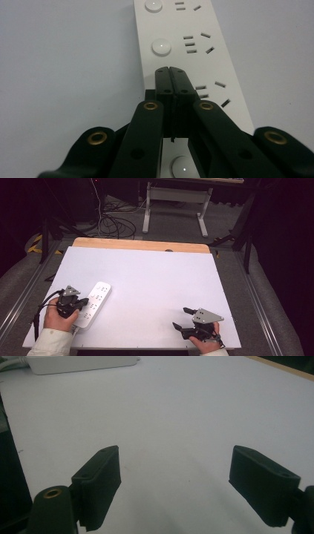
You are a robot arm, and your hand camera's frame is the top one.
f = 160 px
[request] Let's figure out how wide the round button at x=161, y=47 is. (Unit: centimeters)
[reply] 1.4 centimeters
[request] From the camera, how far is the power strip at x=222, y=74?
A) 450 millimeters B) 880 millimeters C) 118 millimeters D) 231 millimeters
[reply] C
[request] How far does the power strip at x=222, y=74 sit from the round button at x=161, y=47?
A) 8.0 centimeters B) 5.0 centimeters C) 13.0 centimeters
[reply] B
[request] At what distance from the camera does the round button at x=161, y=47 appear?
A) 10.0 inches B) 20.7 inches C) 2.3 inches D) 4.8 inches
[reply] D
